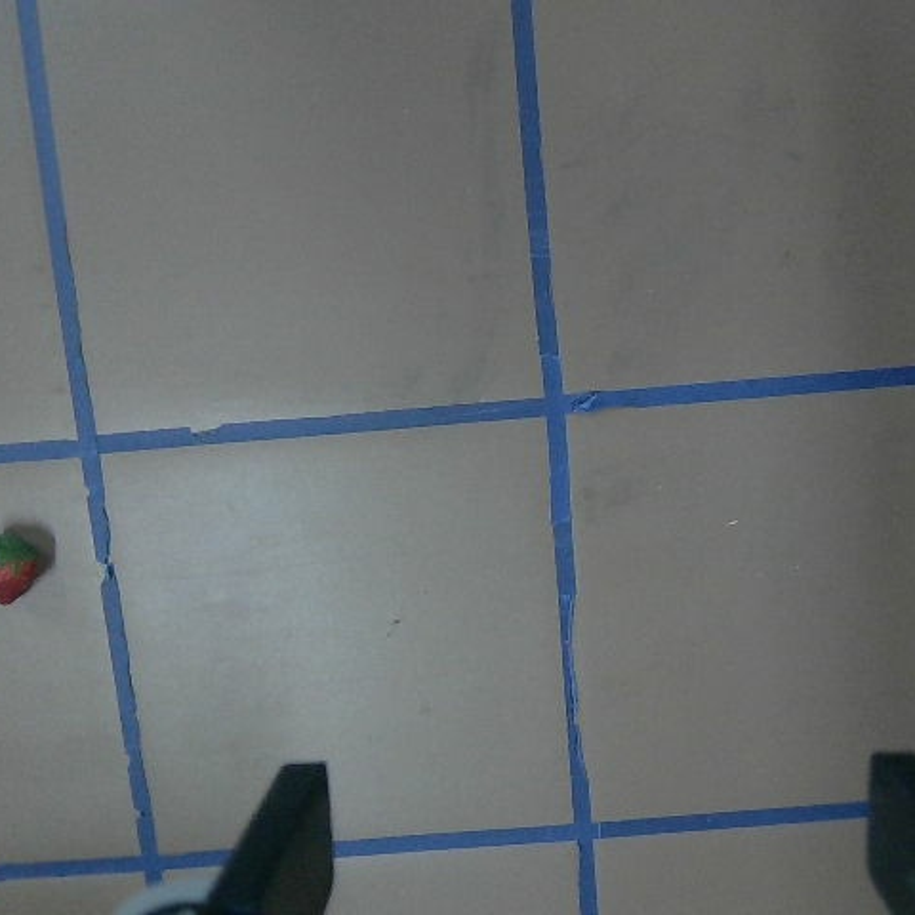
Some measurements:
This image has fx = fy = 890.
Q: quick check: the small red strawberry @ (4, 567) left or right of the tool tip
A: From what I can see, left.
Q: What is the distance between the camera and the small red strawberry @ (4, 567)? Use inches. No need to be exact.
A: That's 17 inches.
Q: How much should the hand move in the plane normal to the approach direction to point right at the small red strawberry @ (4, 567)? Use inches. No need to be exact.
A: Go 11 inches to the left and 1 inch down.
